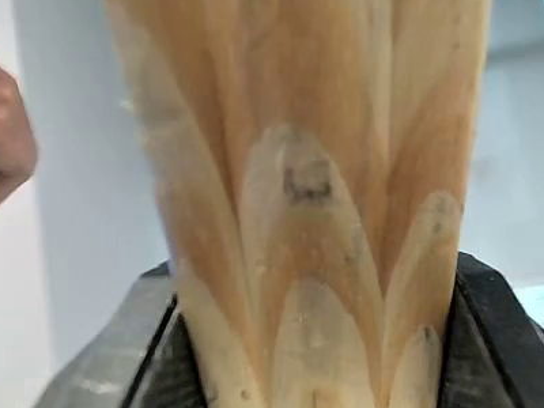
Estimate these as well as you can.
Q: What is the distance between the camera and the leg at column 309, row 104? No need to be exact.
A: Around 0.05 metres
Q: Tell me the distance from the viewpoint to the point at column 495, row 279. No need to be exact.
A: Around 0.07 metres
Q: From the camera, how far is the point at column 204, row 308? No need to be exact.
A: Around 0.06 metres
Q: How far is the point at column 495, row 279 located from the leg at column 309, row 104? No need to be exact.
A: Around 0.04 metres
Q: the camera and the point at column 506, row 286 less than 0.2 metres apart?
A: Yes
